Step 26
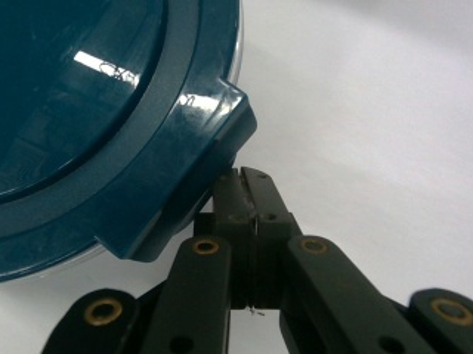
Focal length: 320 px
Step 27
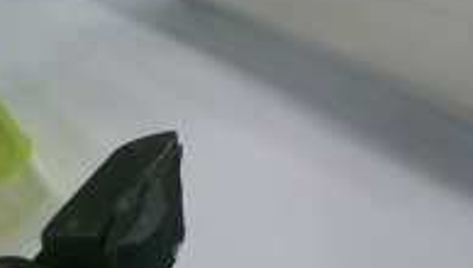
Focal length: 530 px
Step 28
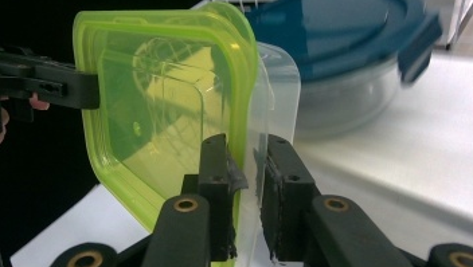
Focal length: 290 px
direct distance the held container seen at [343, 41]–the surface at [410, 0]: 56 mm.
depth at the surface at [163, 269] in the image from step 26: 131 mm.
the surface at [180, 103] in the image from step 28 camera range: 175 mm.
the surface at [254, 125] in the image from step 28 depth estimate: 93 mm.
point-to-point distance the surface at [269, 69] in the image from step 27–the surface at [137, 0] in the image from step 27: 164 mm.
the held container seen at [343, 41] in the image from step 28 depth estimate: 194 mm.
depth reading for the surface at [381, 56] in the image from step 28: 171 mm.
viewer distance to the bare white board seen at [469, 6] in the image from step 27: 341 mm.
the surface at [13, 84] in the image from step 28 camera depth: 173 mm.
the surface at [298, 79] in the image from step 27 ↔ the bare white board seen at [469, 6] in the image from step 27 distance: 126 mm.
